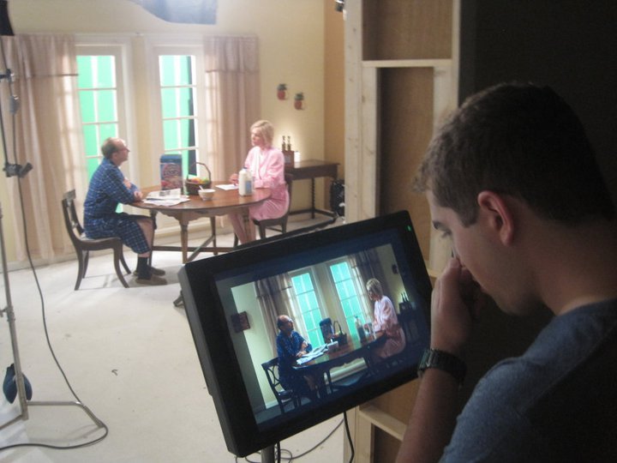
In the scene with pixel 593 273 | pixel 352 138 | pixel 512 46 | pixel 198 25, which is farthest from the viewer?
pixel 198 25

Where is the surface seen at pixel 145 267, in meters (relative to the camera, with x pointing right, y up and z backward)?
(-1.37, -0.30, -5.43)

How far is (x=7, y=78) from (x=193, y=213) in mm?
2424

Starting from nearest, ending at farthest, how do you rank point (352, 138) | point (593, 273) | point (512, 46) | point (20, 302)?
point (593, 273)
point (512, 46)
point (352, 138)
point (20, 302)

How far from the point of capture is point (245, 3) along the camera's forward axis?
6.73 m

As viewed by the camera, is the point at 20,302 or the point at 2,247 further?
the point at 20,302

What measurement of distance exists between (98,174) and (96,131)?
1153mm

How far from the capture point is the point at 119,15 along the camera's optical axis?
5.96 m

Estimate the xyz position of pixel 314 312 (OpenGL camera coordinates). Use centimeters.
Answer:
(1, -16, -129)

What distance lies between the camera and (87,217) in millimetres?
5227

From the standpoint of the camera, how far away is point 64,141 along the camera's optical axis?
5.77m

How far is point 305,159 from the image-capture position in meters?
7.62

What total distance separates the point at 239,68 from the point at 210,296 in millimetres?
5897

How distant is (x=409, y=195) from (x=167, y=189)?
13.0ft

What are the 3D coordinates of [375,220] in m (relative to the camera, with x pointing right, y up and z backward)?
(0.14, 0.02, -1.38)

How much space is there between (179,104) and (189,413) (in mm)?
3991

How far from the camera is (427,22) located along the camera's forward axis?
1.66 meters

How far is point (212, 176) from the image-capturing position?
22.4 feet

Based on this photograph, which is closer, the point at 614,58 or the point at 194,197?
the point at 614,58

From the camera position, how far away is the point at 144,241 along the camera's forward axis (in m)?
5.34

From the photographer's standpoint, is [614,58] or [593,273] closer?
[593,273]

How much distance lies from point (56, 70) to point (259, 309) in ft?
16.8

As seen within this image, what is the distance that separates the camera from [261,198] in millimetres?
5348
